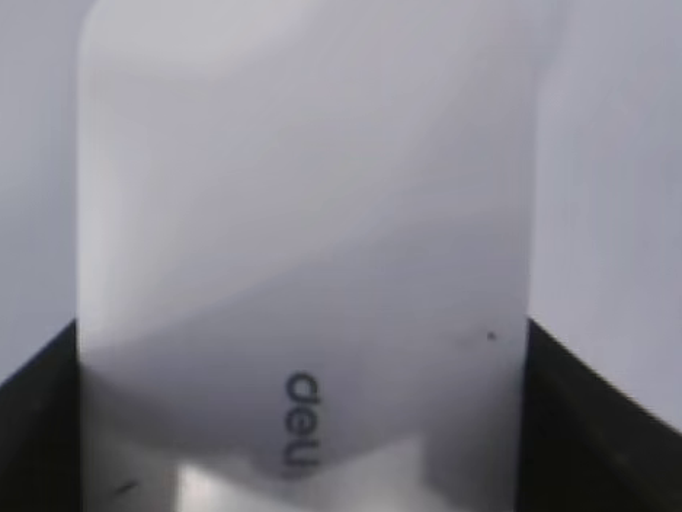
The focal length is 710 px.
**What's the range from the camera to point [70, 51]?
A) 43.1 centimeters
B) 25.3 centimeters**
B

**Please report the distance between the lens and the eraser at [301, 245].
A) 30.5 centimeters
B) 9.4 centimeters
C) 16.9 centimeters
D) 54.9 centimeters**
B

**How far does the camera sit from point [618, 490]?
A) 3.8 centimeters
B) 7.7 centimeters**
B

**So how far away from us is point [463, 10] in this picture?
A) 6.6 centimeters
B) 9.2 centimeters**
B

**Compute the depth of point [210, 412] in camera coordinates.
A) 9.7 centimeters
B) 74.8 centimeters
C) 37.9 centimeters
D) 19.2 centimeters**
A

